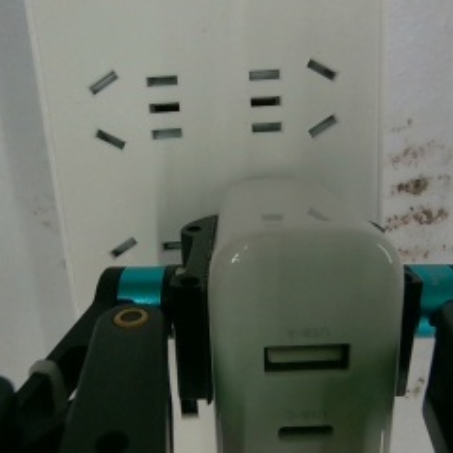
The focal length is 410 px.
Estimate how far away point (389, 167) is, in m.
0.136
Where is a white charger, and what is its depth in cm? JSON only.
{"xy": [306, 276], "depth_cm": 6.0}
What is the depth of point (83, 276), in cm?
11.0
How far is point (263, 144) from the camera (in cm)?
10.4
